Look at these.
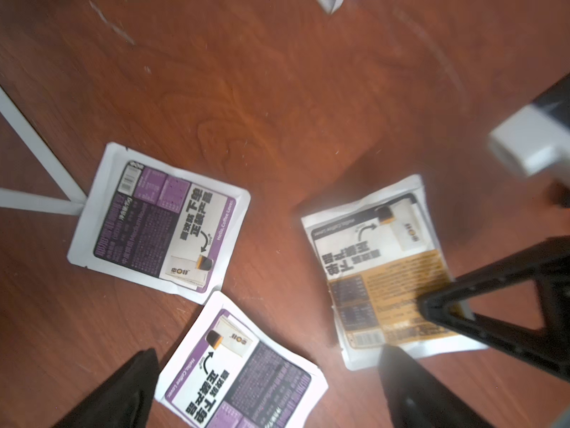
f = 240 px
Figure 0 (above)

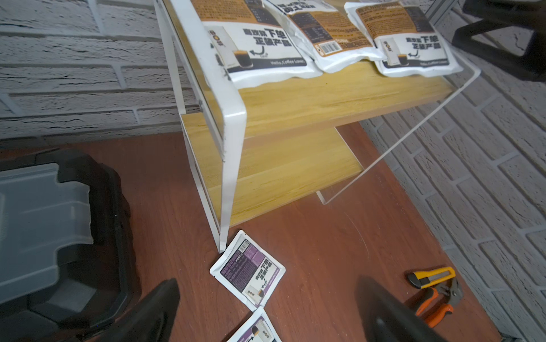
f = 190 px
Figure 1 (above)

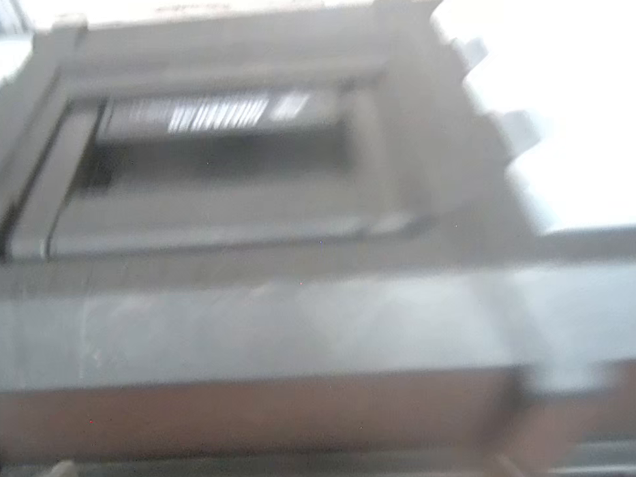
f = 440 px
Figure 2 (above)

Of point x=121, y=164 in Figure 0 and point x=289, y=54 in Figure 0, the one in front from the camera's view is point x=121, y=164 in Figure 0.
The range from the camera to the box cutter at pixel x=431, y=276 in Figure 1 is 46.3 centimetres.
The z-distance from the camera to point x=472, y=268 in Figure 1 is 51.6 centimetres.
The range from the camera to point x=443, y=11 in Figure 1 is 47.5 centimetres.
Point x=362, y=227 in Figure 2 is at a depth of 13.0 centimetres.
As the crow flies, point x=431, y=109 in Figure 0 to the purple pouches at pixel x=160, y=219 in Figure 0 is 27.2 centimetres.
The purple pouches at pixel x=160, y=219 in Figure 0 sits 19.5 centimetres from the camera.
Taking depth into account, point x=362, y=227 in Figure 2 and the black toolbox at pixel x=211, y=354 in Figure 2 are 5.4 centimetres apart.
